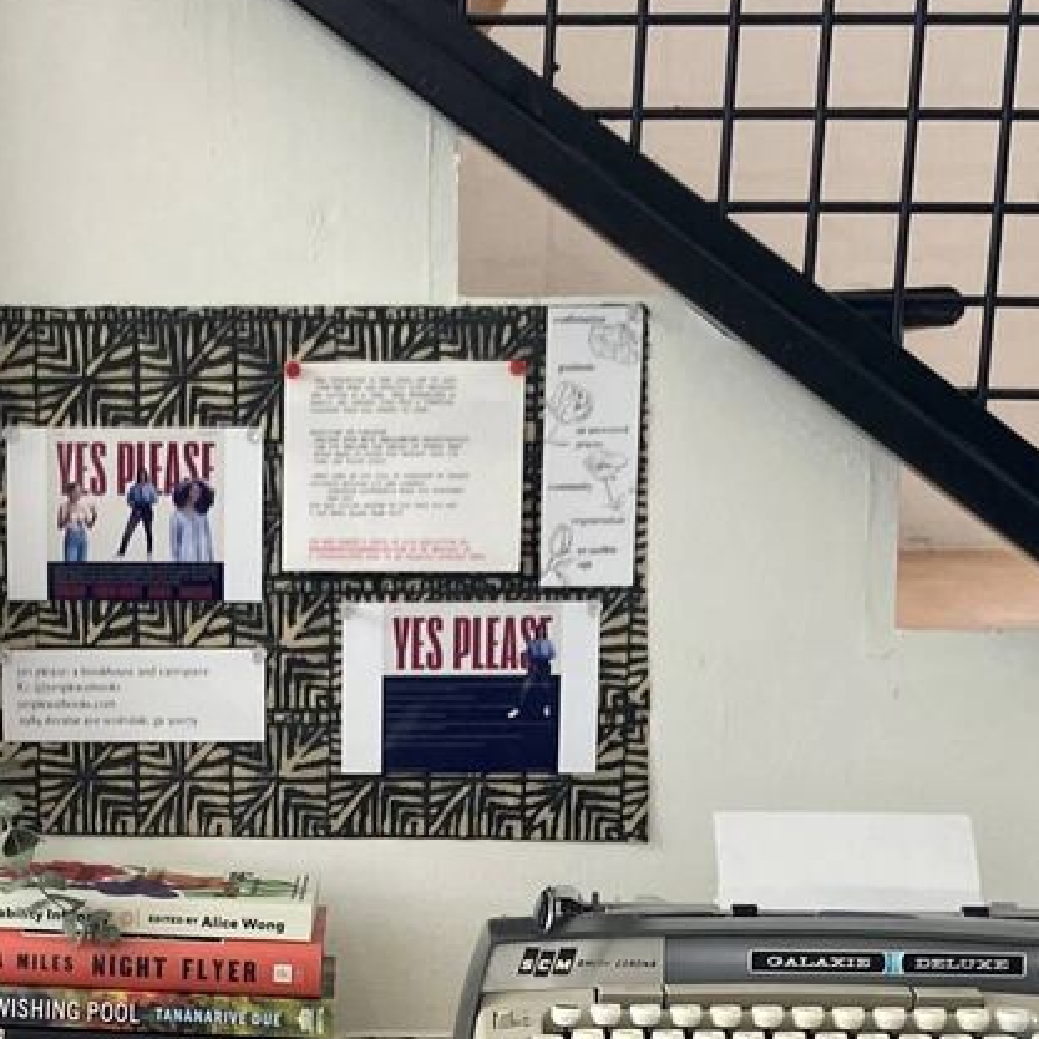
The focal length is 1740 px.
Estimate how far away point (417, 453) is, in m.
1.463
